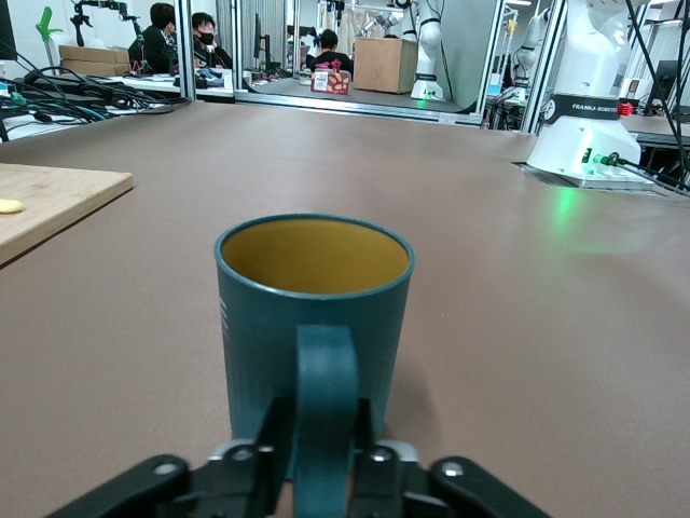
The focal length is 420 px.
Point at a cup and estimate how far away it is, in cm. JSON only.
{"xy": [313, 285], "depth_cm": 21.0}
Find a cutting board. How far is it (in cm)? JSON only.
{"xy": [56, 194], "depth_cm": 42.8}
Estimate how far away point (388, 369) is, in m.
0.176
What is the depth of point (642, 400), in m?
0.246
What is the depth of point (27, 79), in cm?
105.5
